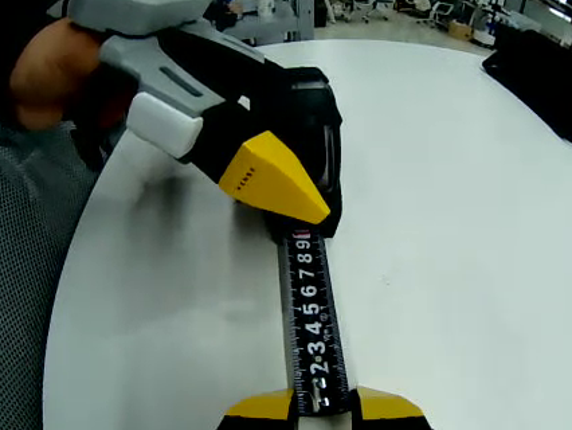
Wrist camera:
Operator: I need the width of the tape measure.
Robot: ~2.3 cm.
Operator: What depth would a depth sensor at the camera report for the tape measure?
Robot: ~12.0 cm.
